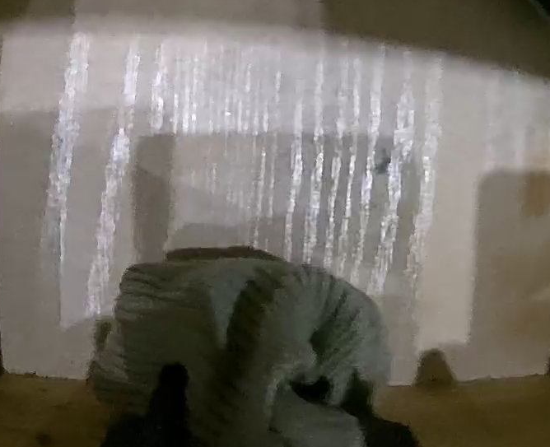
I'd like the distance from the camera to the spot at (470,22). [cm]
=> Maybe 16.1 cm.
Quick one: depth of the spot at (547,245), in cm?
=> 17.7 cm.
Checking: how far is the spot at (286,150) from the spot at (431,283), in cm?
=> I'd say 6.9 cm.
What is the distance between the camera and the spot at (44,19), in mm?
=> 141 mm or so.
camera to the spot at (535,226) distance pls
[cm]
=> Roughly 17.5 cm.
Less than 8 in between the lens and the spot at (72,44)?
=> yes
